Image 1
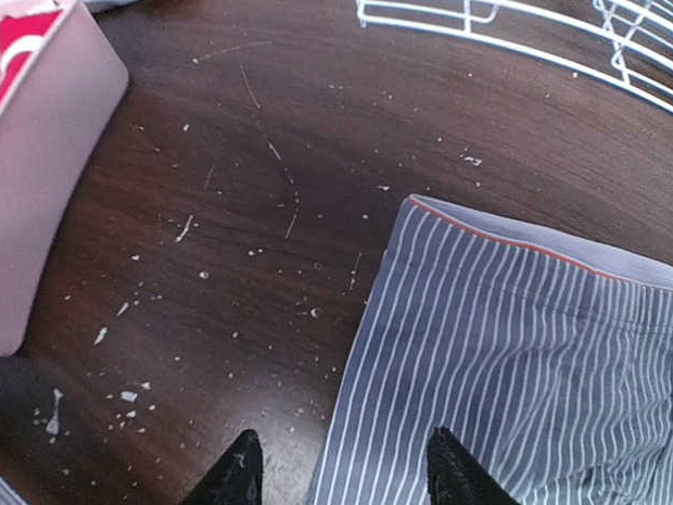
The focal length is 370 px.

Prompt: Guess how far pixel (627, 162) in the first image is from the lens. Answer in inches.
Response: about 6.8 inches

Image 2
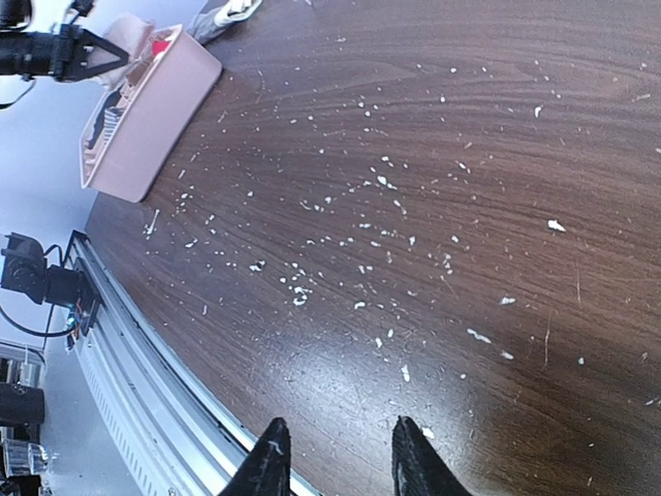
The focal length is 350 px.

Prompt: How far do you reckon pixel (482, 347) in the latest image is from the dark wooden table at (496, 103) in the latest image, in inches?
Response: about 5.4 inches

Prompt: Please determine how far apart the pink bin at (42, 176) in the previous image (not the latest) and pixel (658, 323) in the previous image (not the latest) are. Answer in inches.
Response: about 14.3 inches

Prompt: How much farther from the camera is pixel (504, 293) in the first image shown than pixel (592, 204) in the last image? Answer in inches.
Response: 1.1 inches

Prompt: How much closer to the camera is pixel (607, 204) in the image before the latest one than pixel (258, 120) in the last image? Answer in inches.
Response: 5.5 inches

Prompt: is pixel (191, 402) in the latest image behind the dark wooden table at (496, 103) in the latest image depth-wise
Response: yes

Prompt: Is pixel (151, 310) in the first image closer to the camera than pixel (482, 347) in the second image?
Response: no

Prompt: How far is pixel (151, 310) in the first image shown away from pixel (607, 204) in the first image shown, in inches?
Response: about 10.2 inches

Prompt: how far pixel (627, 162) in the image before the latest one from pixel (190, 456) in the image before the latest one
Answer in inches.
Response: about 11.9 inches

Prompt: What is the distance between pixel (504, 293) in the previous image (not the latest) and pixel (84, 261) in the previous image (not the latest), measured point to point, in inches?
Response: about 9.2 inches

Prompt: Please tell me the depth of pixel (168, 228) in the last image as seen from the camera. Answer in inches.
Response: about 13.7 inches

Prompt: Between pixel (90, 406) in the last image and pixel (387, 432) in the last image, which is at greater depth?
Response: pixel (90, 406) in the last image

